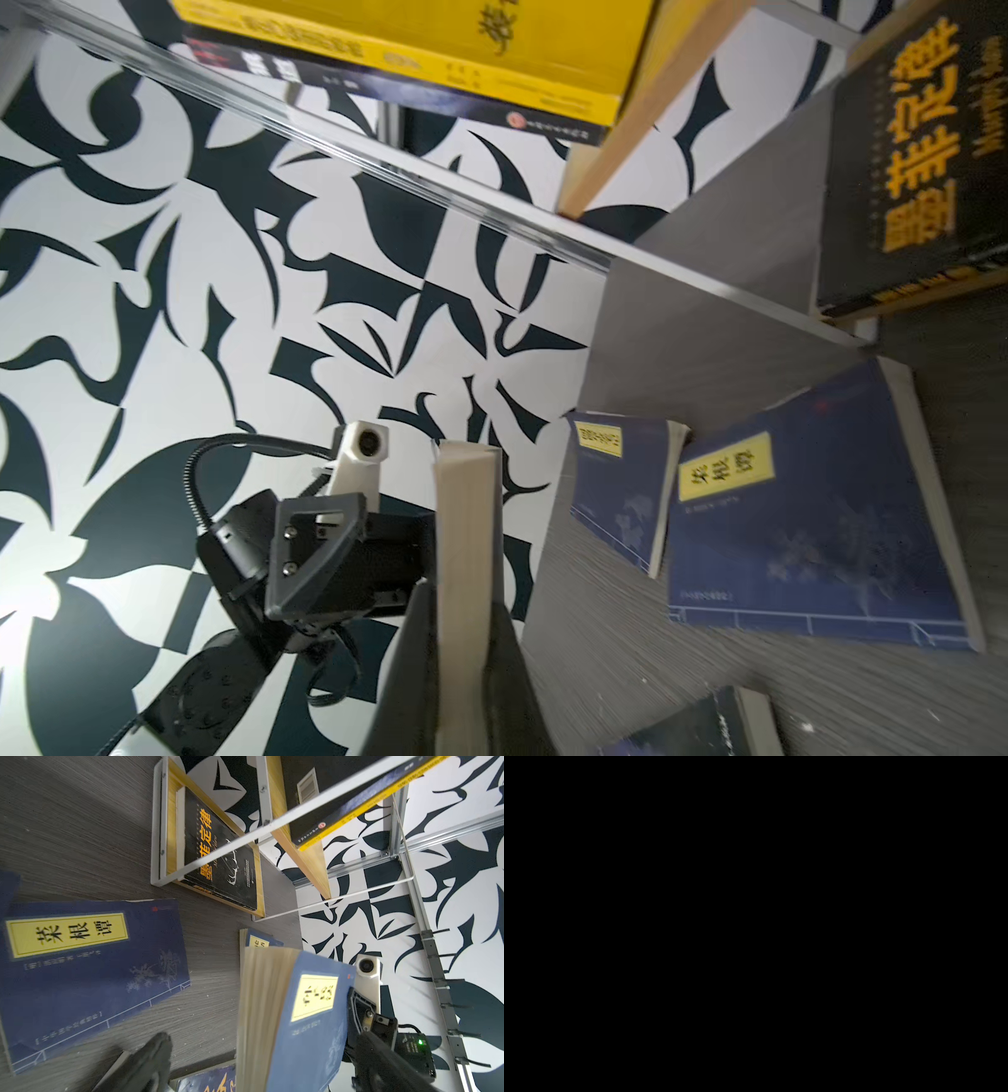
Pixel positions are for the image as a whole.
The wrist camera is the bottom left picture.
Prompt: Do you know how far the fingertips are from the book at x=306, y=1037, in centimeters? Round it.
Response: 7 centimeters

